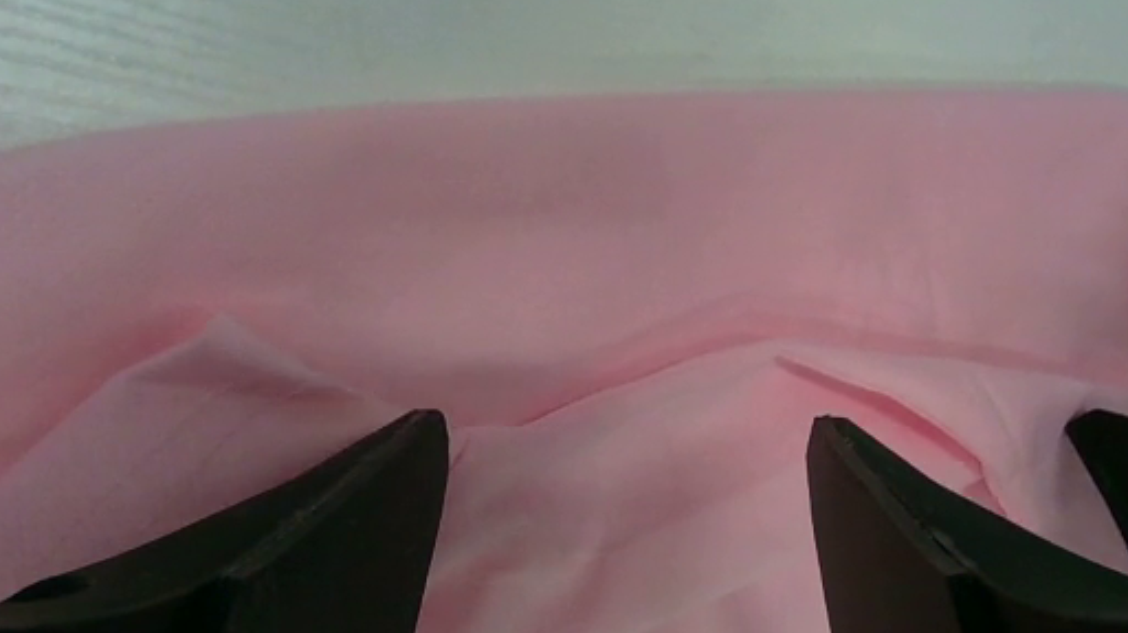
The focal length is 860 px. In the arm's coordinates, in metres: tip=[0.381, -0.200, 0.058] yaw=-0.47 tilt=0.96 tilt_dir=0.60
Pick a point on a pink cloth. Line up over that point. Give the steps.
Pink cloth: at (632, 289)
Spot straight below the gripper: (531, 403)
Gap right in the picture ≈ 0.023 m
Gap up in the picture ≈ 0.024 m
Picture right, in the arm's axes = (cos(yaw), sin(yaw)) = (cos(-0.47), sin(-0.47)) = (0.892, -0.453)
Picture up, in the arm's axes = (-sin(yaw), cos(yaw)) = (0.453, 0.892)
Move = gap right * picture right + gap up * picture up = 0.023 * (0.892, -0.453) + 0.024 * (0.453, 0.892) = (0.031, 0.011) m
Goal = tip + move = (0.381, -0.200) + (0.031, 0.011) = (0.412, -0.189) m
Length of the move = sqrt(0.031^2 + 0.011^2) = 0.033 m
Lined up already (within 0.02 m)? 0.033 >= 0.02, so no
